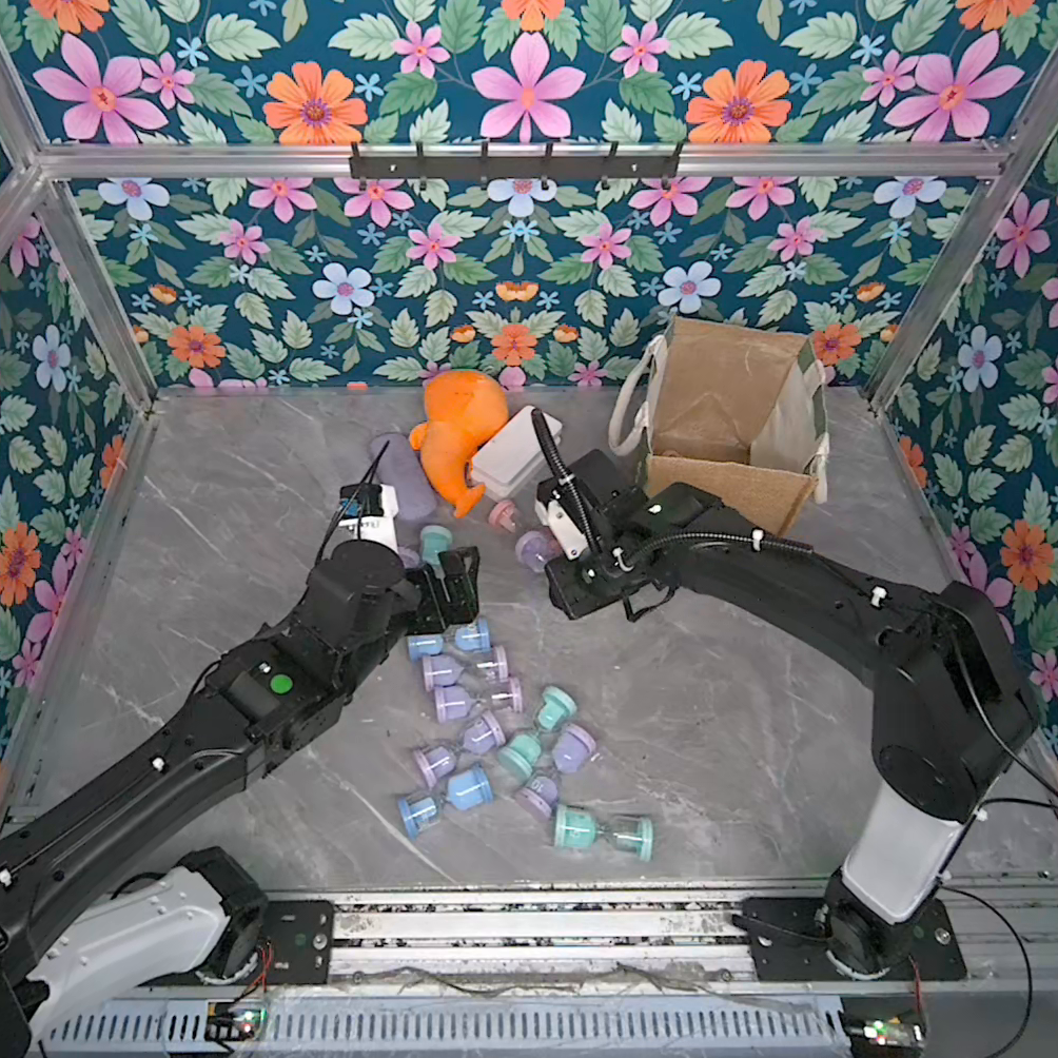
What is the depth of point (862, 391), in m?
1.250
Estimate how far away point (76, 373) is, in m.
1.089
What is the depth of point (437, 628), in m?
0.686
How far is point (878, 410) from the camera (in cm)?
126.4
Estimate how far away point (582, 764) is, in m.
0.851
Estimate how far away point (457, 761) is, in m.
0.851
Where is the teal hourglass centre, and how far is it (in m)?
(557, 705), 0.883 m
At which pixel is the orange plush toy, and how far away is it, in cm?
(464, 409), 110.3 cm
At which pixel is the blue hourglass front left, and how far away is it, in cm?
(405, 803), 80.9 cm
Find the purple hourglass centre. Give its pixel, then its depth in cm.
(435, 762), 83.2 cm
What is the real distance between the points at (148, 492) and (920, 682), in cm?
98.6
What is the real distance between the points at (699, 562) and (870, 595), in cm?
12.9
